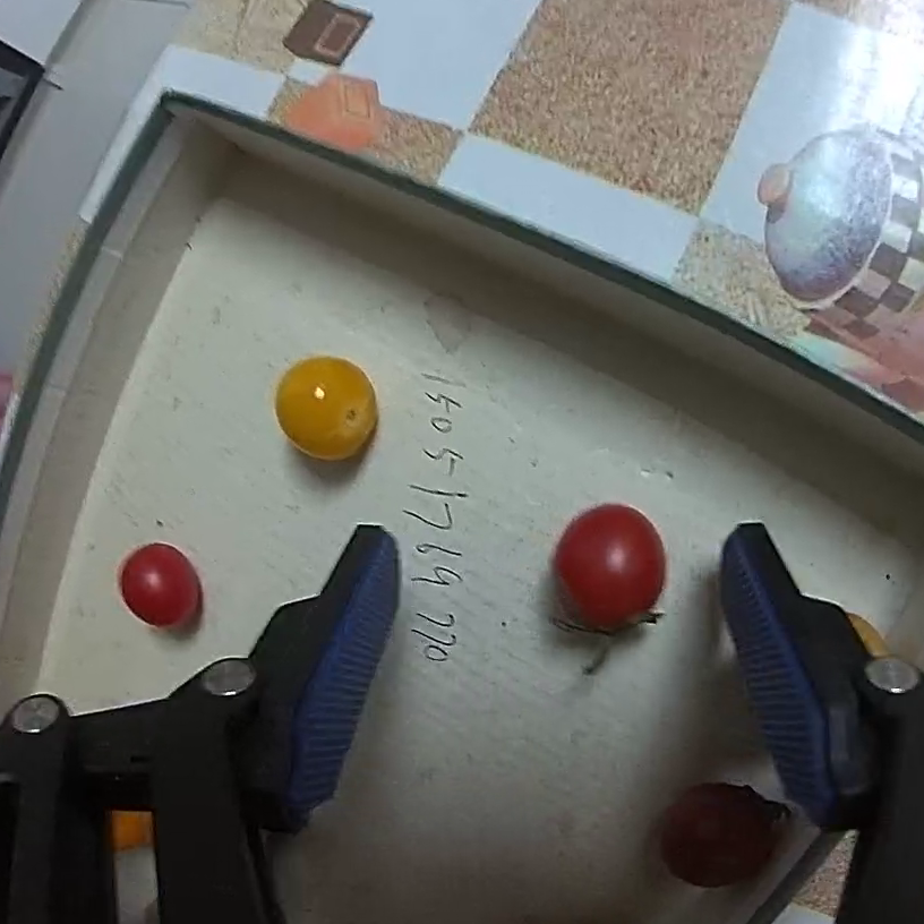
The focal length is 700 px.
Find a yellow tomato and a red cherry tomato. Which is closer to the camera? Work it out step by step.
Yellow tomato: at (325, 407), depth ≈ 13.8 cm
Red cherry tomato: at (608, 555), depth ≈ 11.8 cm
Compare the depths: 11.8 < 13.8
Closer: red cherry tomato
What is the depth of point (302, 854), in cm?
14.3
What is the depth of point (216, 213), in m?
0.177
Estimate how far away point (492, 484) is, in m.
0.146
